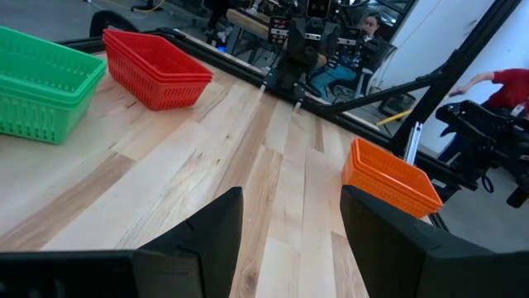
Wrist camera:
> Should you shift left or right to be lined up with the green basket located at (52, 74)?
The answer is left.
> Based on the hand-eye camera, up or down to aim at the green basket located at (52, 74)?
Up, in the image.
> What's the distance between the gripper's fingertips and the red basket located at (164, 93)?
The gap is 36 centimeters.
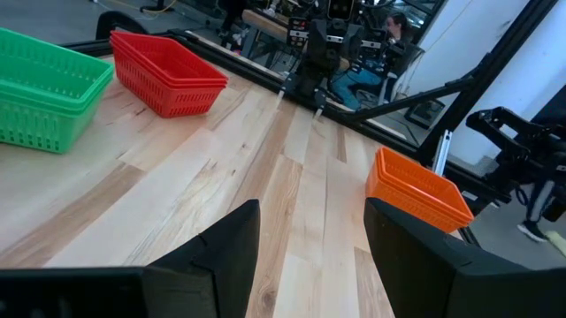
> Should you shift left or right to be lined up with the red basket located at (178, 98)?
The answer is left.
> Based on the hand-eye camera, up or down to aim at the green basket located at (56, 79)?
Up, in the image.
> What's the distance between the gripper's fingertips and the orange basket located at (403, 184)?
The gap is 36 centimeters.
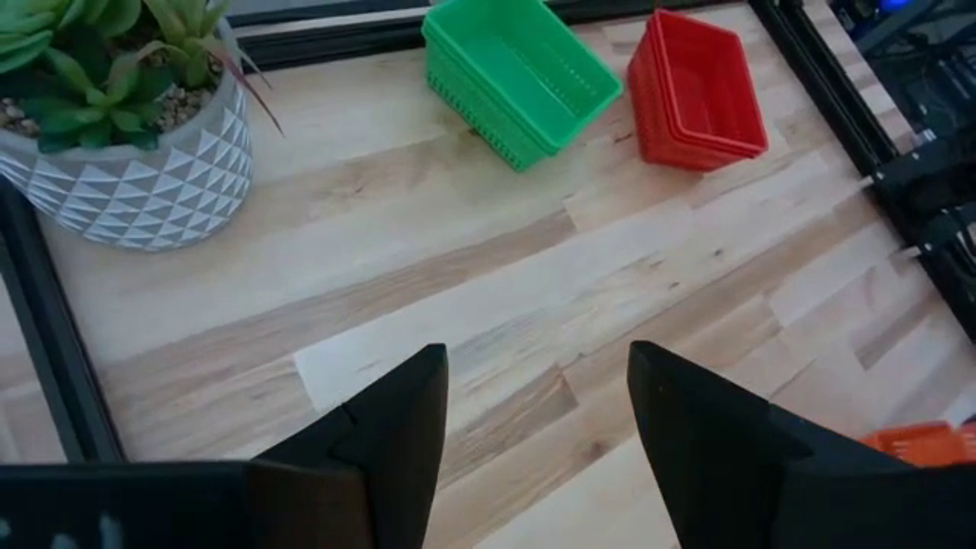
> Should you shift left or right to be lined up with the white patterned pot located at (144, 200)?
The answer is left.
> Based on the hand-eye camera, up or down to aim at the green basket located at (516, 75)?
Up, in the image.
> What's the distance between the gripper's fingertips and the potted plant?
The gap is 24 centimeters.
